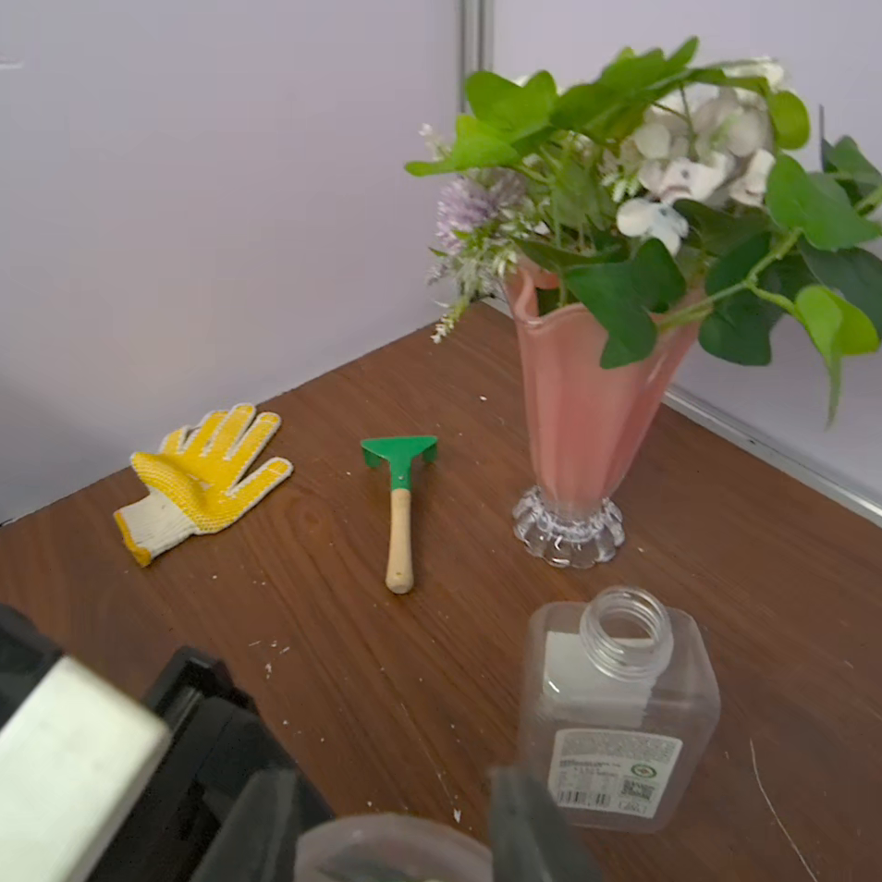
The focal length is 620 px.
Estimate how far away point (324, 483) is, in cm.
62.2
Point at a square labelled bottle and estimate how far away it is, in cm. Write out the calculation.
Location: (622, 685)
Edge pixels: (523, 701), (718, 715)
Span in pixels = √((718 - 523)² + (715 - 701)²) = 196 px
Physical span ≈ 9.6 cm
Distance from the camera = focal length · physical span / span in pixels = 620 · 9.6 / 196 = 30.4 cm
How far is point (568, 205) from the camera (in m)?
0.35
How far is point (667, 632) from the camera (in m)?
0.30
